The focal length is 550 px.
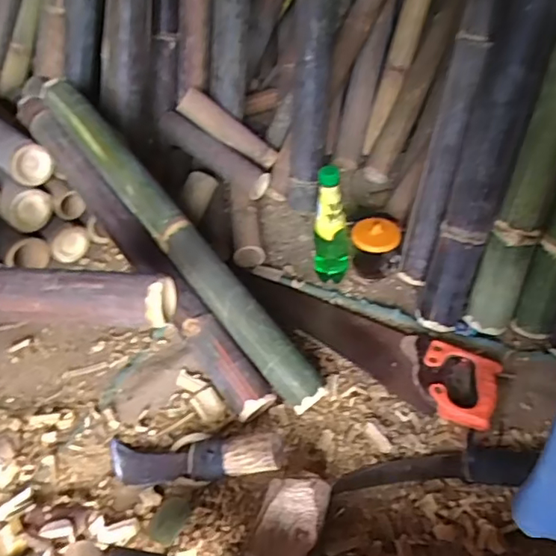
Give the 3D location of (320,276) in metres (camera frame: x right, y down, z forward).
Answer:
(0.073, -0.002, 0.938)

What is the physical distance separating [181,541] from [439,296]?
489 mm

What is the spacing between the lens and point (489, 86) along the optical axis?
0.736m

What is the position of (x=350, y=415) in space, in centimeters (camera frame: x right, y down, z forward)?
(10.0, 19.1, 76.3)

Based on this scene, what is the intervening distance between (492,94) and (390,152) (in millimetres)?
379

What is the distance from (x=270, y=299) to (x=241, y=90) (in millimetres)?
445

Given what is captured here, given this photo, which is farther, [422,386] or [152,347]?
[152,347]

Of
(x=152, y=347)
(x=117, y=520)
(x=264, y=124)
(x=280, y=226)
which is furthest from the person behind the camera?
(x=264, y=124)

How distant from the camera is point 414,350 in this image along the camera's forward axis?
2.664ft

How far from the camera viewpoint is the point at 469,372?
79.1cm

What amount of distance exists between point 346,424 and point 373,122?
2.181ft

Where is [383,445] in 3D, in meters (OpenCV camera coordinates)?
(0.140, 0.222, 0.728)

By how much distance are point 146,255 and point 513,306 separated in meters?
0.545

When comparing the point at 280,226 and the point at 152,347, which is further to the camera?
the point at 280,226

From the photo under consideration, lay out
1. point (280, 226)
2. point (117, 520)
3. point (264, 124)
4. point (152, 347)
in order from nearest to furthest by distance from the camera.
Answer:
point (117, 520) → point (152, 347) → point (280, 226) → point (264, 124)

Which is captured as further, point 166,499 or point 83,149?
point 83,149

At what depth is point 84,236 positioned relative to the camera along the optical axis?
3.263 ft

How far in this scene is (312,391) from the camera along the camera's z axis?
2.368 ft

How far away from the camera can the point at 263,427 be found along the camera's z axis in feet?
2.483

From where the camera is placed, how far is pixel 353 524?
2.159 feet

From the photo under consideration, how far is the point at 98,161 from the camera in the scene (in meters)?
0.855

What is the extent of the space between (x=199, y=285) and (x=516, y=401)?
0.474 m

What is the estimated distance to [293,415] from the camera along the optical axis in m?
0.764
